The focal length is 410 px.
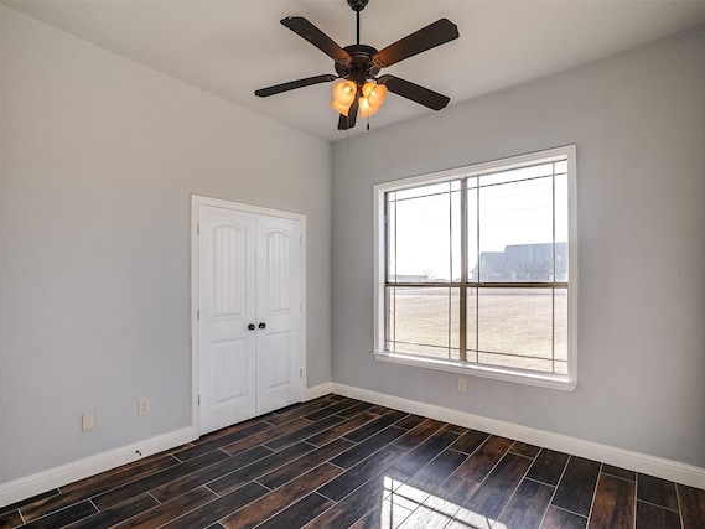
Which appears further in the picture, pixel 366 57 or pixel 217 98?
pixel 217 98

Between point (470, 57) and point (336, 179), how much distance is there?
7.08 feet

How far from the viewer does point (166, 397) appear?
3.27 metres

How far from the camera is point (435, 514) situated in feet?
7.97

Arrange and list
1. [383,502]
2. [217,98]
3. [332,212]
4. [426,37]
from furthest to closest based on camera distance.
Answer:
[332,212]
[217,98]
[383,502]
[426,37]

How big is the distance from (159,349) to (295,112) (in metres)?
2.54

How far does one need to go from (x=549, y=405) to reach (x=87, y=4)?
4.33 meters

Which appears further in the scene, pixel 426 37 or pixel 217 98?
pixel 217 98

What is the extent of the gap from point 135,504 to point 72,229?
6.04 feet

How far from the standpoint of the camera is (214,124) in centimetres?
366

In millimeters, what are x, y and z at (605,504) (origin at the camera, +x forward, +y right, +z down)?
(2553, 1550, 1477)

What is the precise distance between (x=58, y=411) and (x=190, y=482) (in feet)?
3.27

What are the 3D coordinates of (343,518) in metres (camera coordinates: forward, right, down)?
(2.36, -0.05, 1.47)

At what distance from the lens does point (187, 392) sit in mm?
3415

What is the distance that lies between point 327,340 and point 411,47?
338 centimetres

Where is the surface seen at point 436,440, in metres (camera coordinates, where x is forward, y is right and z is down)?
(3.48, 0.71, 1.50)

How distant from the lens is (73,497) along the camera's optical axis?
2525mm

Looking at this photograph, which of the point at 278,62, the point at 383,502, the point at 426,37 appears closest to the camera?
the point at 426,37

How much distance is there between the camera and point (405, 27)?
2.69m

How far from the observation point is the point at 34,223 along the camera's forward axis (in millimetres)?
2560

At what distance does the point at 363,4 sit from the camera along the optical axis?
2.40 meters

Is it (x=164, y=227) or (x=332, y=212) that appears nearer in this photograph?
(x=164, y=227)

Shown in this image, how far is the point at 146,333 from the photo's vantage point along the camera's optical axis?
3138 millimetres
